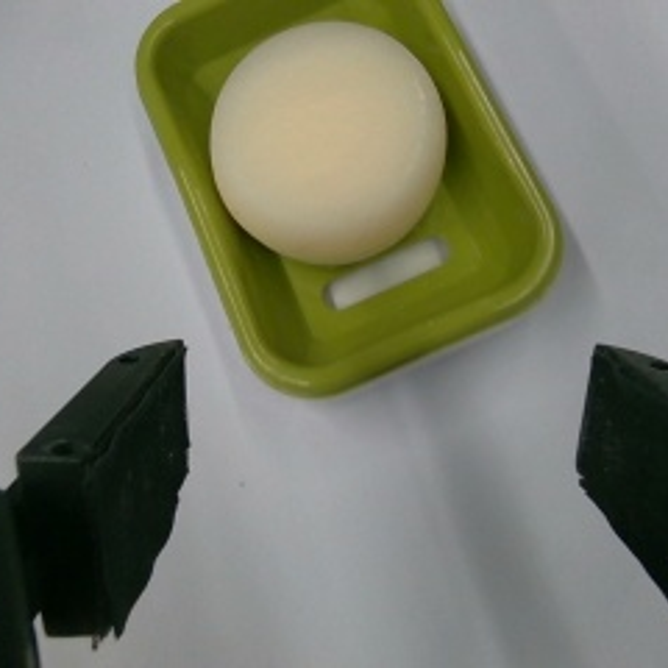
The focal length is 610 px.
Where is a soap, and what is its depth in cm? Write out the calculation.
Position in the image: (329, 143)
Opposite edges: (210, 143), (446, 143)
Apparent size = 446 - 210 = 236 px
Real size ~ 6.5 cm
Distance = focal length * real size / apparent size = 610 * 6.5 / 236 = 16.8 cm
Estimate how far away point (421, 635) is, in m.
0.181
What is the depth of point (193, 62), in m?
0.198
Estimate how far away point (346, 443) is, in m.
0.194
